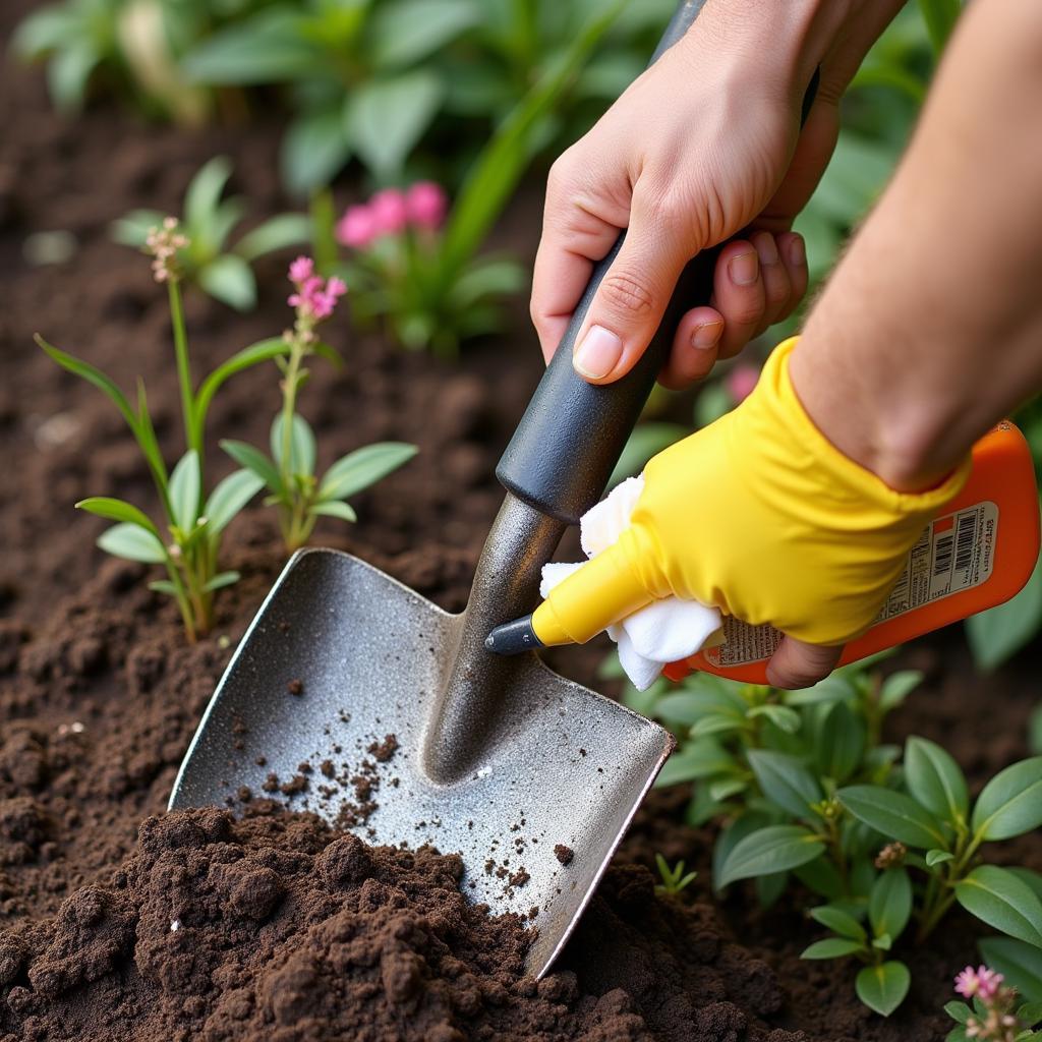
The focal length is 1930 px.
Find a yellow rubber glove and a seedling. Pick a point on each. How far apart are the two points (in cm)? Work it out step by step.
Yellow rubber glove: pixel (753, 529), depth: about 62.5 cm
Seedling: pixel (183, 482), depth: about 81.8 cm
Offset in the image plane: about 21.9 cm
Depth offset = 81.8 - 62.5 = 19.3 cm
Distance = sqrt(offset in the image plane^2 + depth offset^2) = sqrt(21.9^2 + 19.3^2) = 29.2 cm
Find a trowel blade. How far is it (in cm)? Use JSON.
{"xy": [374, 721], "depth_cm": 77.3}
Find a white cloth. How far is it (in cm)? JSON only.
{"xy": [650, 622], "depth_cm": 66.4}
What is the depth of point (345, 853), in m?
0.69
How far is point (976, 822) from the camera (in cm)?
72.7
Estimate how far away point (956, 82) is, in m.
0.54
